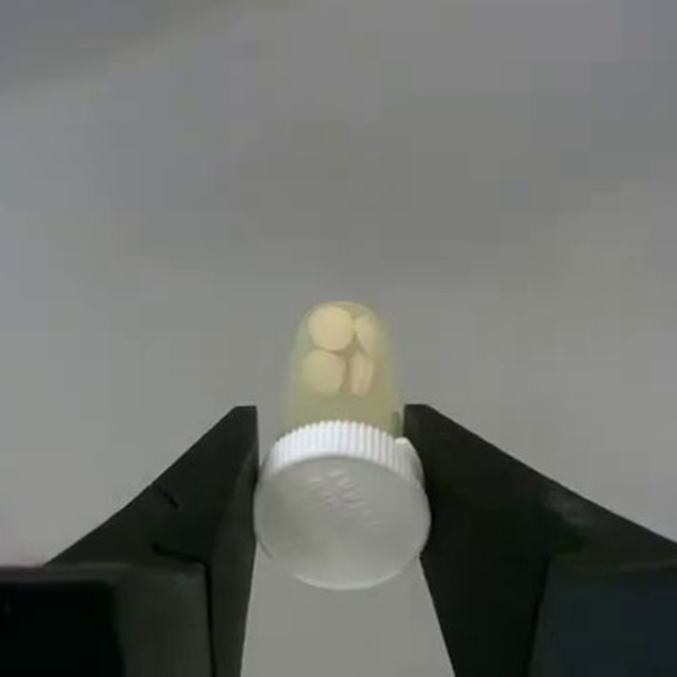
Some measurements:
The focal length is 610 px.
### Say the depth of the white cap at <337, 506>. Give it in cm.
Roughly 8.4 centimetres.

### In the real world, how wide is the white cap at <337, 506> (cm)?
2.4 centimetres, roughly.

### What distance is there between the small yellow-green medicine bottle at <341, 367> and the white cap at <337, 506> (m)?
It comes to 0.026 metres.

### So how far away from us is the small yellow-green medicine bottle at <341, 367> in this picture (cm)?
Its depth is about 10.2 centimetres.

